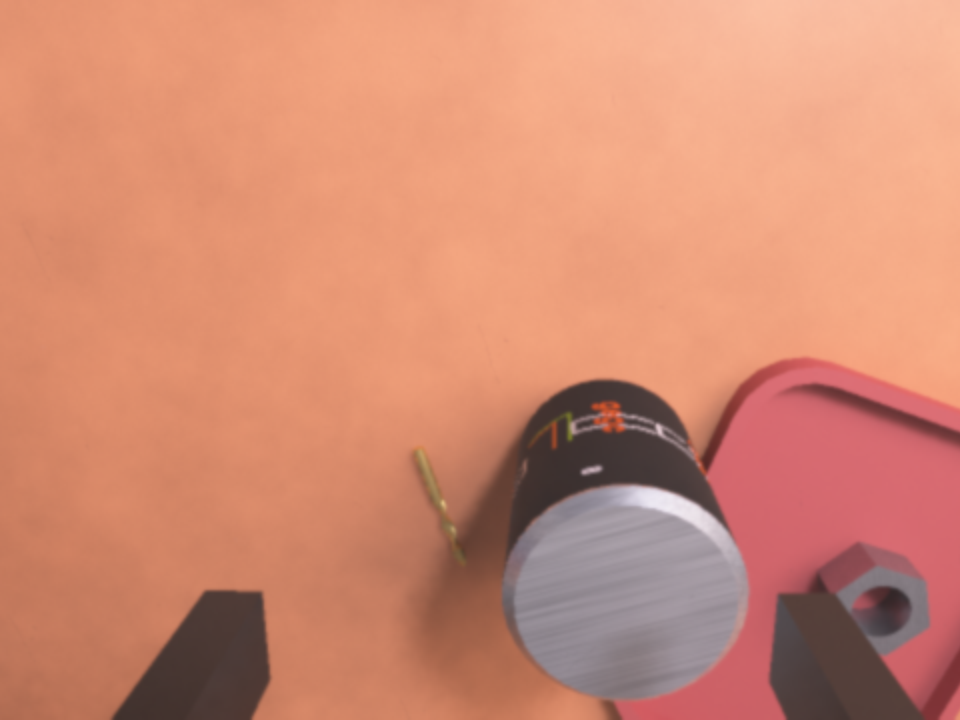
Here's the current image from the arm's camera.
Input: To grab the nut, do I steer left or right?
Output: right
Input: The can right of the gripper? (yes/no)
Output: Yes.
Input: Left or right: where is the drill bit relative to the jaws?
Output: left
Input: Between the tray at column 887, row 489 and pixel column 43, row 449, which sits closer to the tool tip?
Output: tray
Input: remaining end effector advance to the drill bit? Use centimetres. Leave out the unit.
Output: 17
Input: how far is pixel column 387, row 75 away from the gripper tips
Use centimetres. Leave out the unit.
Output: 22
